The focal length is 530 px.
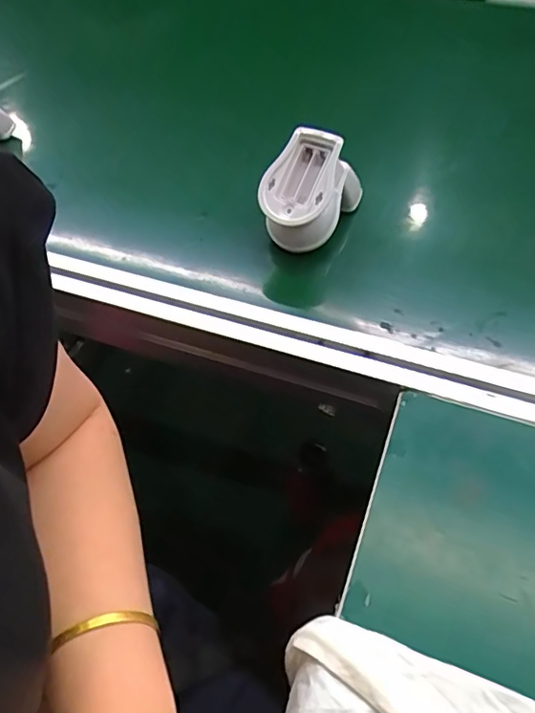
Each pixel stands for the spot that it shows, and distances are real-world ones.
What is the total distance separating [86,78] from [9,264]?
0.929m

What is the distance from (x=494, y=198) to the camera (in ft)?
1.858

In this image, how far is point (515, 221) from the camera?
596mm

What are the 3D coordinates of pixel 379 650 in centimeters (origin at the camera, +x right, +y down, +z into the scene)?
(5.9, 15.4, 27.8)

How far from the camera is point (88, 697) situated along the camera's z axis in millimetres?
238

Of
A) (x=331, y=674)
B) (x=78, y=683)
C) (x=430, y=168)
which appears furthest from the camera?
(x=430, y=168)

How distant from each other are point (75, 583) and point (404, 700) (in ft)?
0.575

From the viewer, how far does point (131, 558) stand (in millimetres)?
310

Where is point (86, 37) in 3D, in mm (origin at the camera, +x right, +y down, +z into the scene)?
(-346, -608, 1015)

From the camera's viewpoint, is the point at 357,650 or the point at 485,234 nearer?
the point at 357,650

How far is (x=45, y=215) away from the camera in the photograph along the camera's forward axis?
10.61 inches

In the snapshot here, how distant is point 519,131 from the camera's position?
38.9cm

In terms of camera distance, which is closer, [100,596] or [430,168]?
[100,596]

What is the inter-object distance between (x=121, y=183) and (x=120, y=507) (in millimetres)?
847

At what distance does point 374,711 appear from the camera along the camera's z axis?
26.5 centimetres

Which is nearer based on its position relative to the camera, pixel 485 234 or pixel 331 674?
pixel 331 674

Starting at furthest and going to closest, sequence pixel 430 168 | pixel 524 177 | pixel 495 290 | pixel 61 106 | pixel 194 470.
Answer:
pixel 61 106
pixel 194 470
pixel 495 290
pixel 430 168
pixel 524 177

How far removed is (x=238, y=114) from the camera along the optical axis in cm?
81.9

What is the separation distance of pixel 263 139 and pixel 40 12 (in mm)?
637

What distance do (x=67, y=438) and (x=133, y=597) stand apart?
0.365 ft

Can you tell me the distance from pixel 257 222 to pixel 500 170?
19.69 inches

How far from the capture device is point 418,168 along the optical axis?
635 millimetres

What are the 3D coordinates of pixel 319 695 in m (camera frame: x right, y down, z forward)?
(0.026, 0.172, 0.270)
